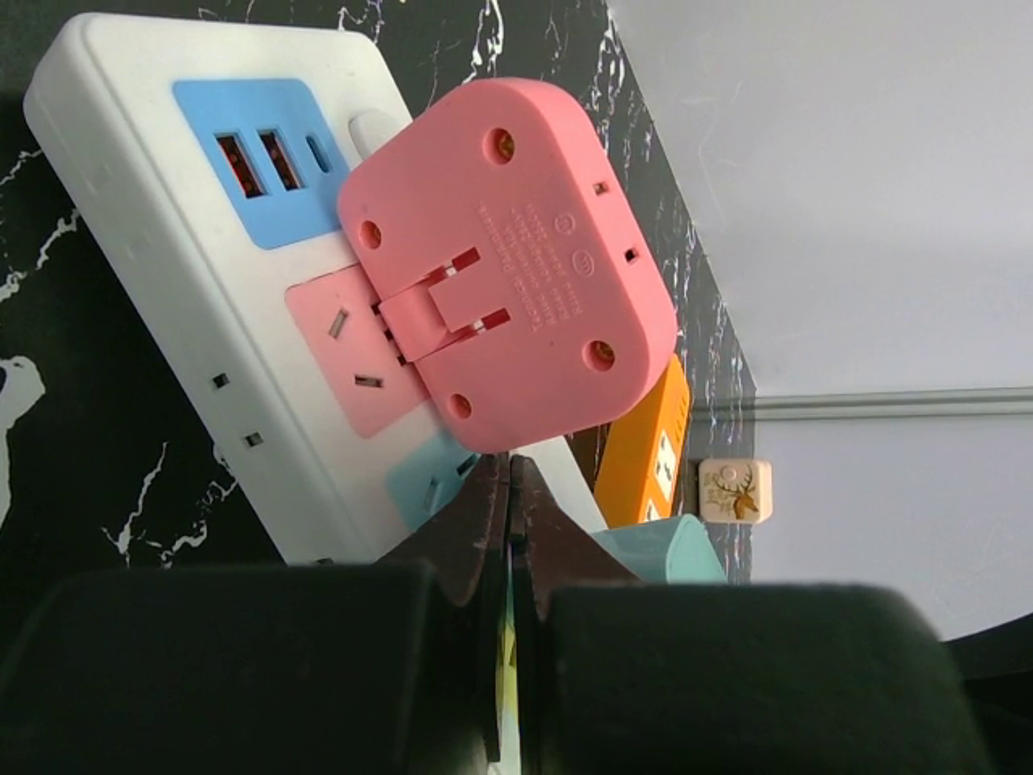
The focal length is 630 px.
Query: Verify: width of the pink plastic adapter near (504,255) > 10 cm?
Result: no
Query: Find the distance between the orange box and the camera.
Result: approx. 35.5 cm
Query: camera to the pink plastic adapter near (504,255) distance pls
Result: approx. 11.7 cm
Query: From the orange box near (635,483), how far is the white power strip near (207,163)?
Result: approx. 28.8 cm
